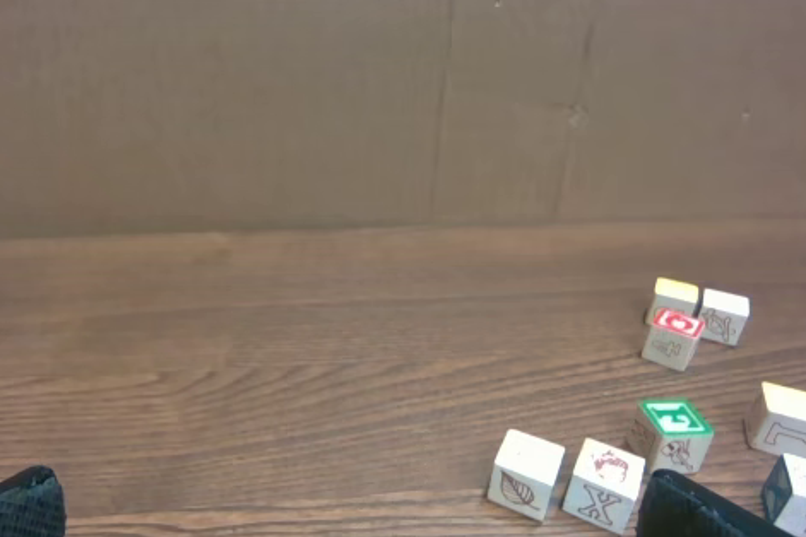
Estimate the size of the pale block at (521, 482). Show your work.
Actual size ≈ 3.8 cm
Endpoints: (513, 508), (536, 438)
Apparent size = √((536 − 513)² + (508 − 438)²) = 74 px
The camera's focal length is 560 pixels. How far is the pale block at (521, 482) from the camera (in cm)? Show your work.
Distance = focal length × actual size ÷ apparent size = 560 × 3.8 ÷ 74 = 28.8 cm
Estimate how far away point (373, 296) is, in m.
0.486
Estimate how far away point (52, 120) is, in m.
0.535
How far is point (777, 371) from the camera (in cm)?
39.8
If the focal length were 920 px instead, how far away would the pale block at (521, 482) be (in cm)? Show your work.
Distance = focal length × actual size ÷ apparent size = 920 × 3.8 ÷ 74 = 47.2 cm
